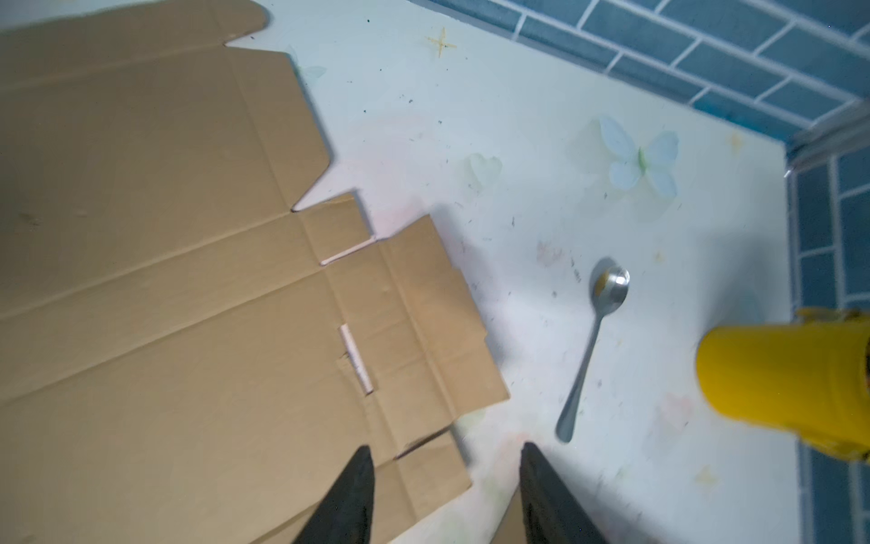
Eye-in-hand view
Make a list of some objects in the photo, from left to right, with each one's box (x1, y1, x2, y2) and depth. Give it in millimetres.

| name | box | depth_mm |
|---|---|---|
| flattened cardboard box | [0, 0, 507, 544] | 232 |
| metal spoon | [556, 260, 630, 443] | 302 |

